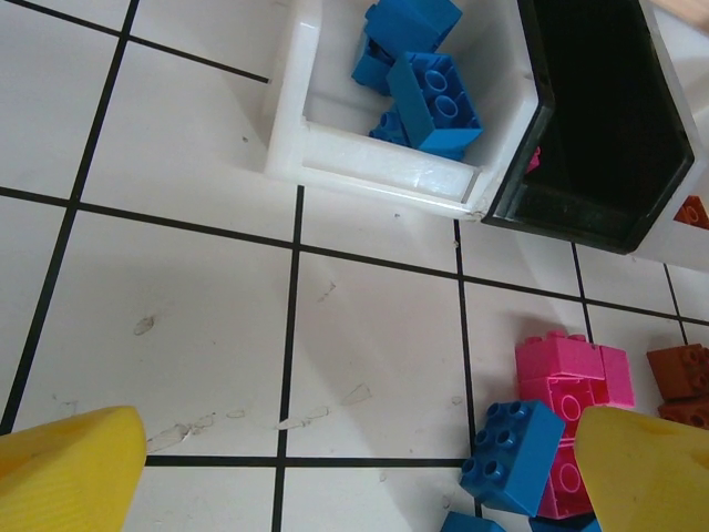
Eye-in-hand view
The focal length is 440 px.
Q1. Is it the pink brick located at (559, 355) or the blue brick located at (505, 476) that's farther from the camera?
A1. The pink brick.

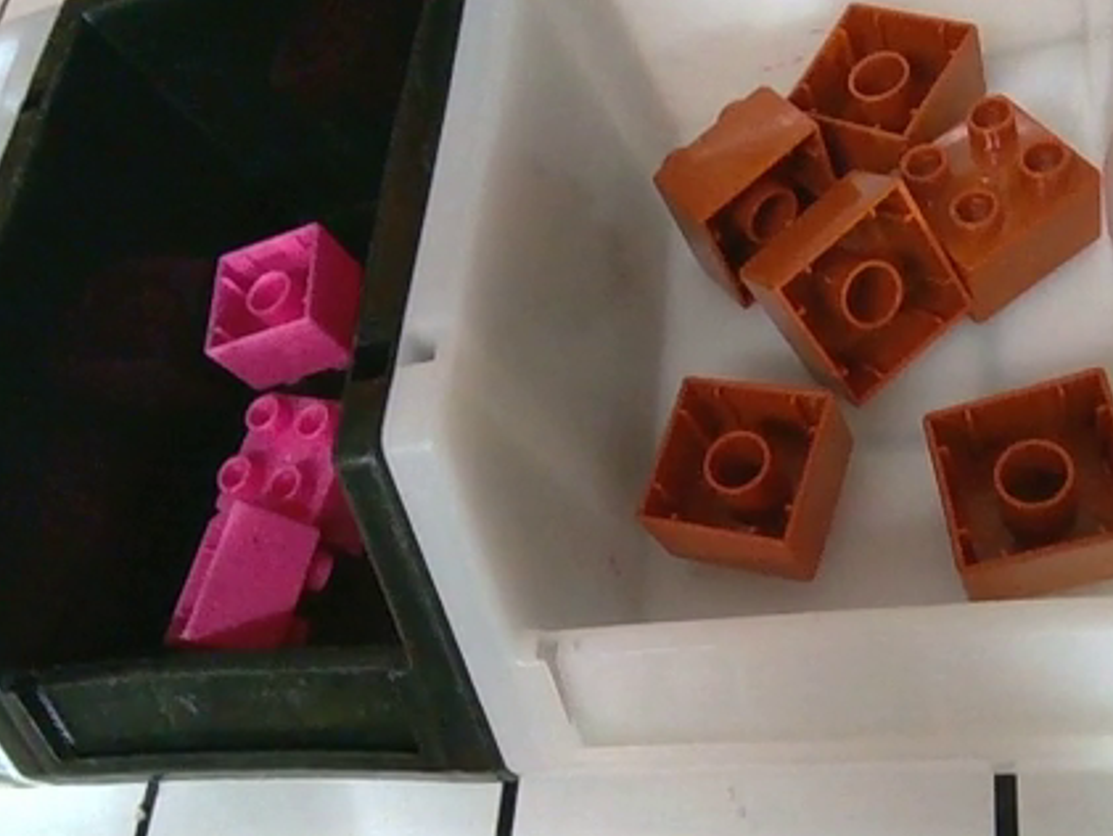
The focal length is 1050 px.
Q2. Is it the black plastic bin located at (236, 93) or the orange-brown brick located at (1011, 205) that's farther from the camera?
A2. The black plastic bin.

